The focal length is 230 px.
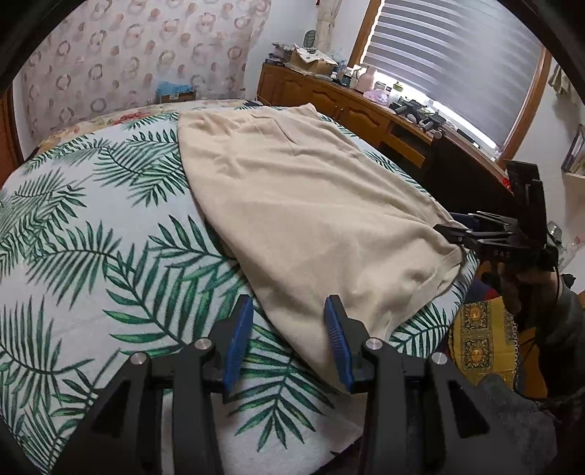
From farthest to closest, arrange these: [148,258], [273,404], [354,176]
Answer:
[354,176]
[148,258]
[273,404]

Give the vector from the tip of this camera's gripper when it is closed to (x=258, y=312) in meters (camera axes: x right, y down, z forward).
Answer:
(-0.021, 0.011, 0.012)

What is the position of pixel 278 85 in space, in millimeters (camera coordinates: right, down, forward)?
(-110, -1451, 1706)

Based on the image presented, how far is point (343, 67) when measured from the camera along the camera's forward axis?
1448 mm

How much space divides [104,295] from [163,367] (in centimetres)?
9.5

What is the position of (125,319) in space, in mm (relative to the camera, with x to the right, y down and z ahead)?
(-106, 49, 110)

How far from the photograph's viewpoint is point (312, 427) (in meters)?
0.100

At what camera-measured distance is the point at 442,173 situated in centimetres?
64.1

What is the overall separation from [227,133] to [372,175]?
0.187 m

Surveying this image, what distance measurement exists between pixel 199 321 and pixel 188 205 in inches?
4.17

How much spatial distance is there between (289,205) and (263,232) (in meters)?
0.034

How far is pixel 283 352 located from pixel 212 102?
1489 millimetres

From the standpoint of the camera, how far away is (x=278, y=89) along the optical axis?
67.68 inches

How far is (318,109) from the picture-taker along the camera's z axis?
57.21 inches

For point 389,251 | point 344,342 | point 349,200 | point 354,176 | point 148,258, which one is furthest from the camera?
point 354,176

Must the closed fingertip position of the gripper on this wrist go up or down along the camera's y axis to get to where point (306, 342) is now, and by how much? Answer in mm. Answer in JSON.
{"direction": "down", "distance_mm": 23}

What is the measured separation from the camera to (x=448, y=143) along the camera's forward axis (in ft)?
1.856

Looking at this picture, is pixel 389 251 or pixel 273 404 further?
pixel 389 251

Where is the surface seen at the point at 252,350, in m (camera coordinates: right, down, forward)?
(-0.023, 0.067, 0.126)

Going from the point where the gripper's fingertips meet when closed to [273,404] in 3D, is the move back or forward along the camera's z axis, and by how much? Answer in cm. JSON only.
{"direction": "back", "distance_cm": 2.4}

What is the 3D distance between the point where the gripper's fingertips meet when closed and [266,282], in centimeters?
2.1

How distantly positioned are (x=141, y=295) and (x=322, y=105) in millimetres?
1689

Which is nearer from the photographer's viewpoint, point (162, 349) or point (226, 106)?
point (162, 349)

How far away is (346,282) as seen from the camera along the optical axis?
0.142 m

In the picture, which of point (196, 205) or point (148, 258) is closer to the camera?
point (148, 258)

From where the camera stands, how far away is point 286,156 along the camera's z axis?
0.781ft

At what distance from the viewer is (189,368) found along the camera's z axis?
0.205 ft
